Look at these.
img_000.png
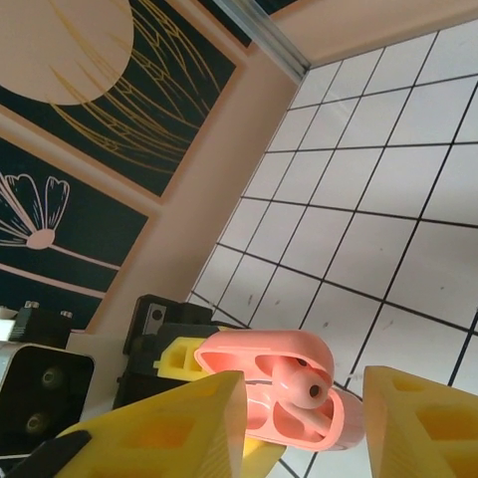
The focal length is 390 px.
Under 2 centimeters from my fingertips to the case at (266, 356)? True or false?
False.
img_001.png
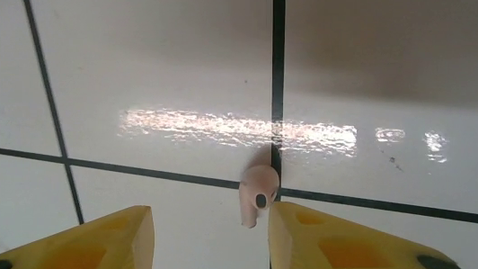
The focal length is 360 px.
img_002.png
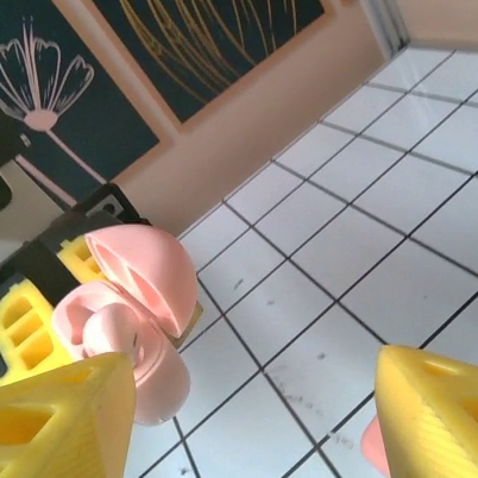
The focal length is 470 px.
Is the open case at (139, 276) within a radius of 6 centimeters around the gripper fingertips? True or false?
True.
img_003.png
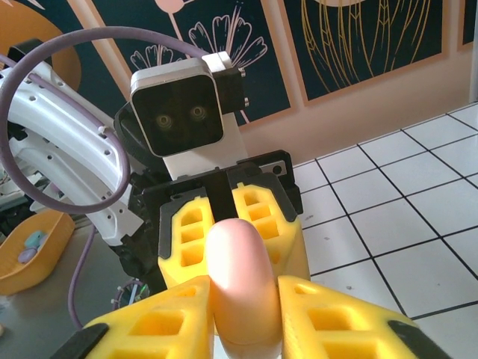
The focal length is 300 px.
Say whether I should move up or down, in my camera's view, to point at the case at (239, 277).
Up.
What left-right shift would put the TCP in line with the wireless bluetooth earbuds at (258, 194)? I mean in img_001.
Right by 1.8 centimeters.
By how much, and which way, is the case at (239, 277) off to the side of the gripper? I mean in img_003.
Left by 0.2 centimeters.
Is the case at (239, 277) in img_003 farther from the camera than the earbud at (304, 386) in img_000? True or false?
False.
